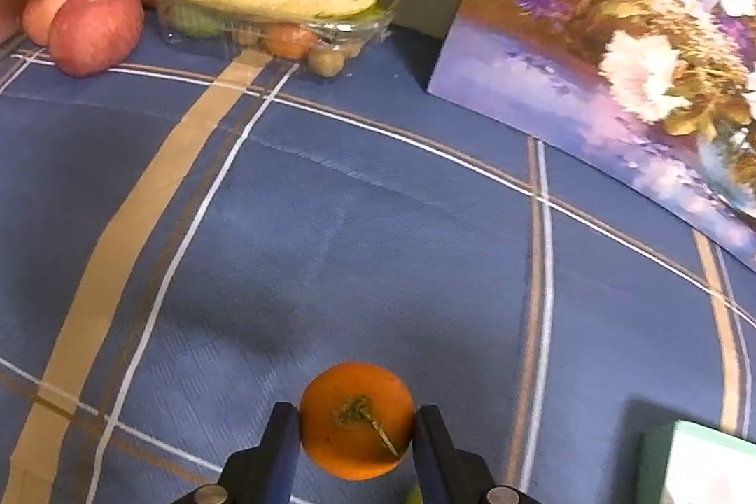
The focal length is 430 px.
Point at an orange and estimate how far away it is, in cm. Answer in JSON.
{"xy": [357, 410], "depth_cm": 11.5}
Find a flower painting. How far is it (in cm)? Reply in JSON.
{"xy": [625, 57], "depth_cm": 23.0}
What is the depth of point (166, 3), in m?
0.236
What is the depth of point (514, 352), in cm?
22.0
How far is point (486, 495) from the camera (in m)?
0.075
